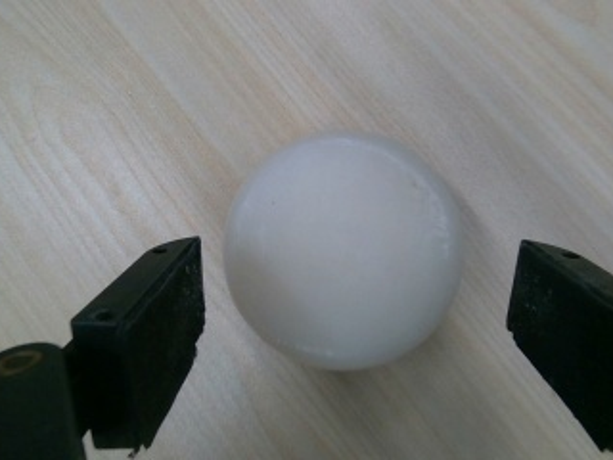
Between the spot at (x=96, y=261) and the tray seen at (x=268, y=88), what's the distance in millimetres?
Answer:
No tray visible
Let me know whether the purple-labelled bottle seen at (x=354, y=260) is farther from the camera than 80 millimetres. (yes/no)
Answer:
Not visible
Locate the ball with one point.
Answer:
(x=341, y=252)
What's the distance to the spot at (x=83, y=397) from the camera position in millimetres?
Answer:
65 millimetres
